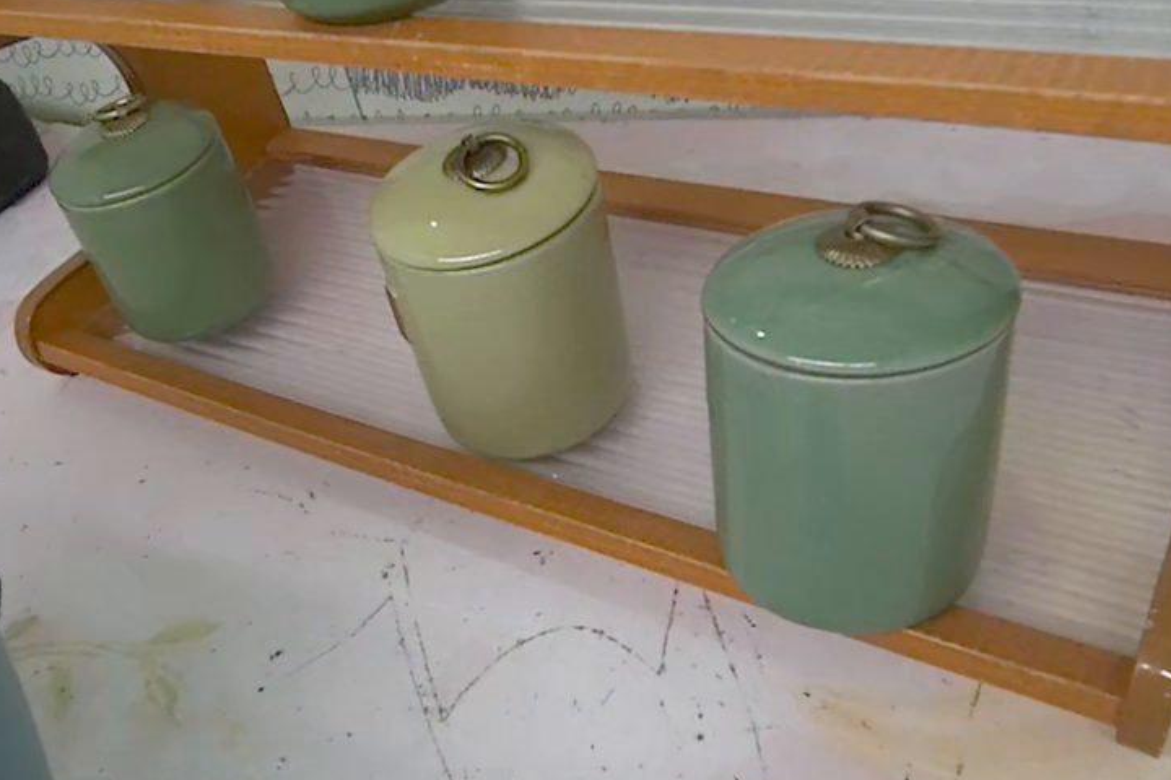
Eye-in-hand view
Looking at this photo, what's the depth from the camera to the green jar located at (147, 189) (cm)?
44.8 cm
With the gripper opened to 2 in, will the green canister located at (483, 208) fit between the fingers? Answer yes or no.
No
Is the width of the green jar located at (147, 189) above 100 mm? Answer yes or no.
No
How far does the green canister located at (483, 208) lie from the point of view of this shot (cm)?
34.7 cm
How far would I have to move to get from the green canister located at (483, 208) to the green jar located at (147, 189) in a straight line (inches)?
7.0 in
